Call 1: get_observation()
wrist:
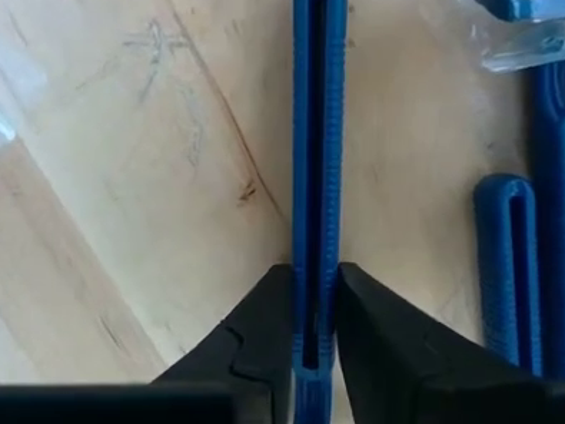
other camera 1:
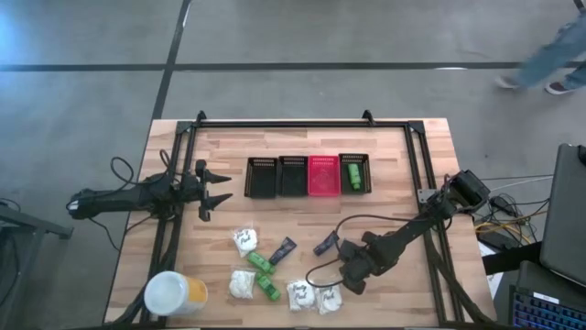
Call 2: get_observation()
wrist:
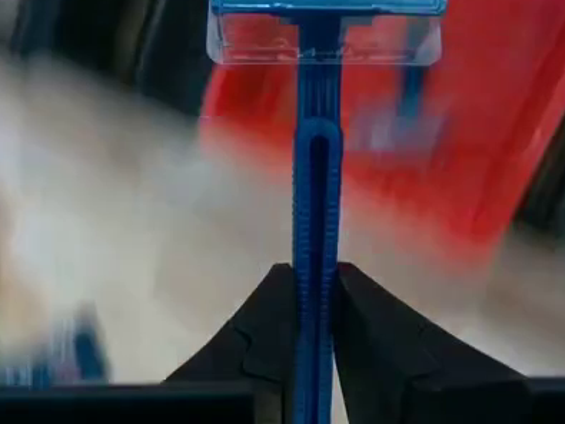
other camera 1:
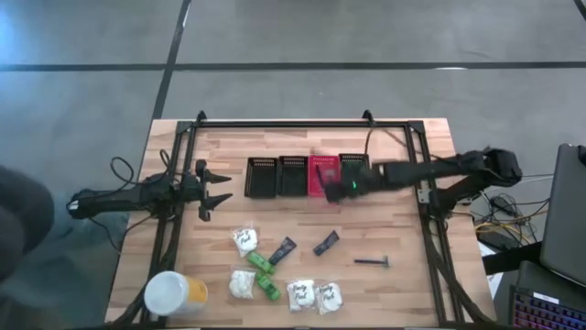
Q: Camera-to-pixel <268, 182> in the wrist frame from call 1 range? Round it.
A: 0.10 m
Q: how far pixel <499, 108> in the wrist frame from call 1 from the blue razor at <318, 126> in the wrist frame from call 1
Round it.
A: 0.04 m
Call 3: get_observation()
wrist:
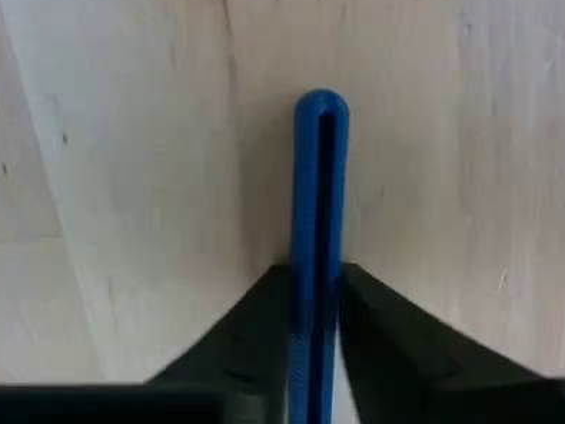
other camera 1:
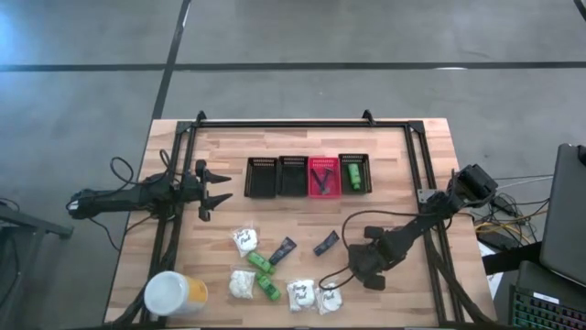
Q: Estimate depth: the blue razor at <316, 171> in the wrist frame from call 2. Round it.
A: 0.09 m
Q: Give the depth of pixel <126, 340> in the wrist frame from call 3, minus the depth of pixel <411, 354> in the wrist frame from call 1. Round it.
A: 0.05 m
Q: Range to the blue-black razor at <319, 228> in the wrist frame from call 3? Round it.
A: 0.10 m
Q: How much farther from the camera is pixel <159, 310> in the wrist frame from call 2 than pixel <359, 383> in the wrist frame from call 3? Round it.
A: 0.18 m
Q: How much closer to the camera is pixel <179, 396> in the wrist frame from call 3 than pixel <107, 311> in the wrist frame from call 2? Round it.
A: 0.25 m
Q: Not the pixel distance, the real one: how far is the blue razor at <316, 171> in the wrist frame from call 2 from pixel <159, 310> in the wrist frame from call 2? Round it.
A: 0.20 m
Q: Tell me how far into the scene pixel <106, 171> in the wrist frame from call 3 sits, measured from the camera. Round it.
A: 0.10 m
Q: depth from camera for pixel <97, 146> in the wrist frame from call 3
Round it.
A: 0.10 m
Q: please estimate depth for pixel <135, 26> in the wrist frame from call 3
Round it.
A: 0.09 m
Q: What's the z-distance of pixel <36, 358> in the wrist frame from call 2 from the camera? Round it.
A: 0.32 m
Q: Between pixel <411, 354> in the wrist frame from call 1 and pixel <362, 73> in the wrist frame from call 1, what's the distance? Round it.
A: 0.06 m
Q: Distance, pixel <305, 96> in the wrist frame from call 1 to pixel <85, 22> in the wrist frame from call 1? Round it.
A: 0.05 m
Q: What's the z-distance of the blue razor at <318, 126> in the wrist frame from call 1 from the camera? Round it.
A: 0.10 m
